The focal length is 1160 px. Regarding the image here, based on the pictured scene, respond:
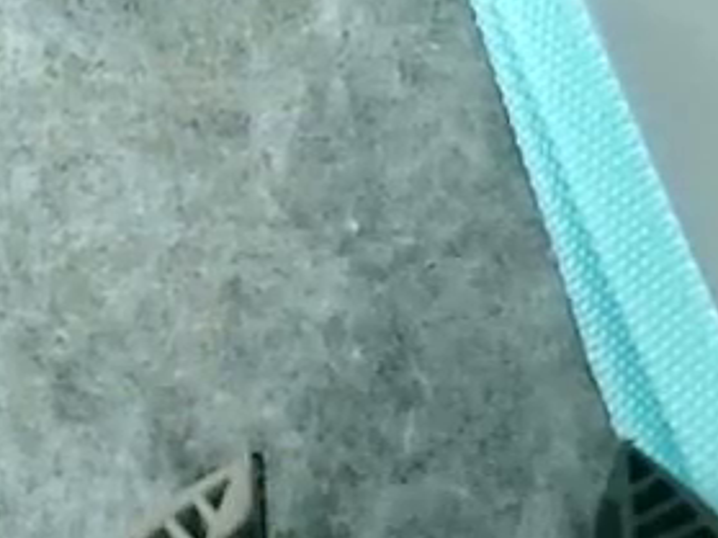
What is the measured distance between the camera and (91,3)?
16.1 centimetres

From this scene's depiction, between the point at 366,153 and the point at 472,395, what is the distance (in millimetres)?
34

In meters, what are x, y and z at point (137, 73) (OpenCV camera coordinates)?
(-0.029, -0.026, 0.158)

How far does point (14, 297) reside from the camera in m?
0.152

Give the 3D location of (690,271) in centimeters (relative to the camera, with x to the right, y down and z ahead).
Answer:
(3.9, 0.0, 13.6)

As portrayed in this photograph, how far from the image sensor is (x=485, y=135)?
0.149m

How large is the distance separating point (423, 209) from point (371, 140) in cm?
1.2

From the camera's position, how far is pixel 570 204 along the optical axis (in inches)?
5.64

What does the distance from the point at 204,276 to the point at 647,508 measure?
63mm

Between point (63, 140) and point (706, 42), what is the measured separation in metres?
0.084

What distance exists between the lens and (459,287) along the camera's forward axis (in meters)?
0.145

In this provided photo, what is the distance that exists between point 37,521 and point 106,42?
0.209 ft

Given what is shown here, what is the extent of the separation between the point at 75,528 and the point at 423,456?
0.044 m

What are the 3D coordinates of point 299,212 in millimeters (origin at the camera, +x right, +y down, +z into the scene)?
(-8, -7, 150)

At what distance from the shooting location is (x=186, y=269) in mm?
150

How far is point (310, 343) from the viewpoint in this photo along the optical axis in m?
0.145

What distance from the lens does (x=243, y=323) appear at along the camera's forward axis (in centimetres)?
14.7

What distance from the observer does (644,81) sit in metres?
0.148
